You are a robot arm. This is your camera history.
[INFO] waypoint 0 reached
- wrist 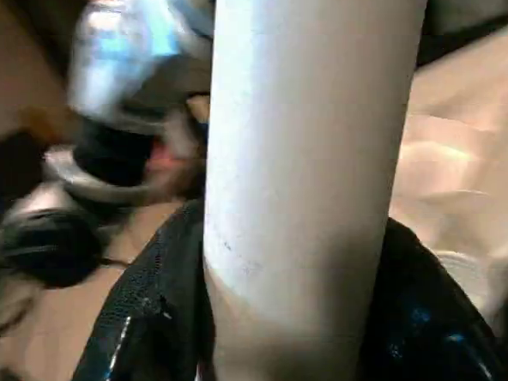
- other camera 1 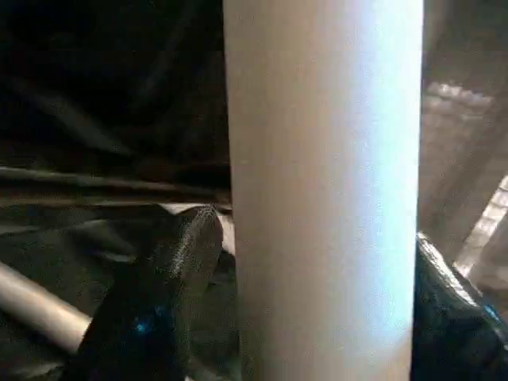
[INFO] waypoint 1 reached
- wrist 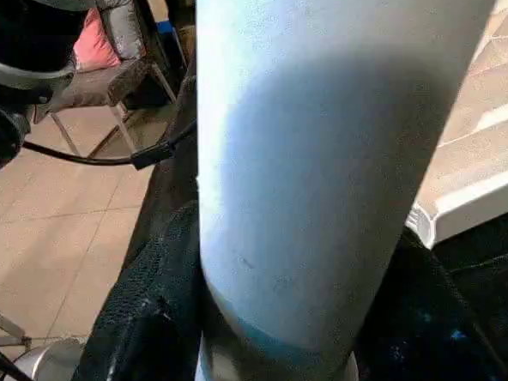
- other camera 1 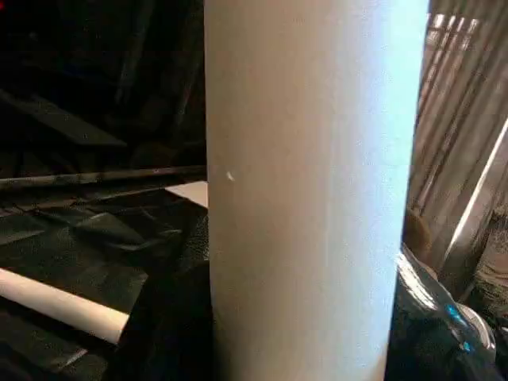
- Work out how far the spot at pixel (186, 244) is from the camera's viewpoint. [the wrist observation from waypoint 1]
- 7.5cm
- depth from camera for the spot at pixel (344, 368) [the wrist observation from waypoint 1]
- 7.9cm
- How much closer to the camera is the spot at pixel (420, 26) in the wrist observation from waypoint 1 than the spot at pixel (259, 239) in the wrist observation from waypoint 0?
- 2.4cm
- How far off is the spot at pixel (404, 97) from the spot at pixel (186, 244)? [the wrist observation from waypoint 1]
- 5.2cm
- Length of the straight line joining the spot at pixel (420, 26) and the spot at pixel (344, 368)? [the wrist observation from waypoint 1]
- 7.2cm
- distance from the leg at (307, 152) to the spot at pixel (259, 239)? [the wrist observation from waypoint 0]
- 1.9cm
